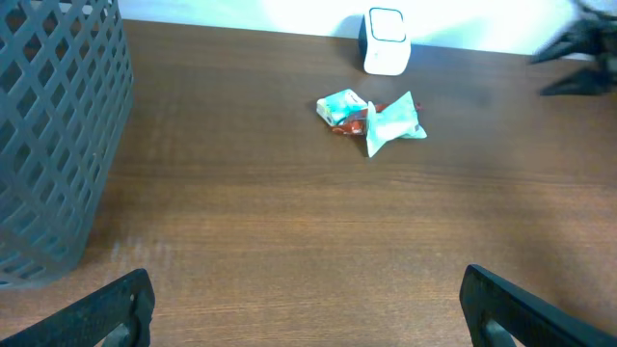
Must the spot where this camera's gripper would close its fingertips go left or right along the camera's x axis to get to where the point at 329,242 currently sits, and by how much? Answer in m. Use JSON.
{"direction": "right", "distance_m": 0.027}

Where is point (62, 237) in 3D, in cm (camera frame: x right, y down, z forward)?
(-23.9, 6.1, 29.9)

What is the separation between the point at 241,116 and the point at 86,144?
23.9cm

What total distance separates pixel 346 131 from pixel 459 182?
19.9cm

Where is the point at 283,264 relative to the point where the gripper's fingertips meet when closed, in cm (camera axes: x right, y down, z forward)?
(-3.0, 7.6, 28.3)

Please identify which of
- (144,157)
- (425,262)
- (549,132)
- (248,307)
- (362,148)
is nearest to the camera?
(248,307)

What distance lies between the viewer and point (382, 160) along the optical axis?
50.7 centimetres

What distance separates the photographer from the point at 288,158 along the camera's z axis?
1.578ft

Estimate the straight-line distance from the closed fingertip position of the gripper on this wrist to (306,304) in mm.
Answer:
284

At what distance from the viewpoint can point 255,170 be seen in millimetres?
459

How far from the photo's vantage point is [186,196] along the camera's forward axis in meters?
0.417

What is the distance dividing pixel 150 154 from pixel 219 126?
0.362 feet

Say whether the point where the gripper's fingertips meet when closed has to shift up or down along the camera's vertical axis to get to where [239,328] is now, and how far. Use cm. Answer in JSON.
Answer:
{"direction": "down", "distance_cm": 13.0}

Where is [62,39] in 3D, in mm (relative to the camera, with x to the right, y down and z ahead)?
(-221, -121, 276)

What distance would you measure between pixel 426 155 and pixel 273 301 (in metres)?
0.343

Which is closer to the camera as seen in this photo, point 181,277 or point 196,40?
point 181,277

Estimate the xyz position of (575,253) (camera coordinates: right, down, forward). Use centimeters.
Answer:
(38.4, 11.4, 44.7)

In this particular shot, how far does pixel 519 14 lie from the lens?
28.21 inches

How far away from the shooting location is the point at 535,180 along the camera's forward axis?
1.721 ft

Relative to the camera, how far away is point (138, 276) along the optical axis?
9.1 cm

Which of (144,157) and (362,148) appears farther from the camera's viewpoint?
(362,148)

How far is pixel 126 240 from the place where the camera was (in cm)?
37.0

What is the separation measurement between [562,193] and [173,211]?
0.609m

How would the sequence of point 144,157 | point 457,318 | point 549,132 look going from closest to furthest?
point 457,318, point 144,157, point 549,132

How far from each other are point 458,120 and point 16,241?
64.2cm

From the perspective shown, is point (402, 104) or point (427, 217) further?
point (402, 104)

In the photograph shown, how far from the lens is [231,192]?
1.412ft
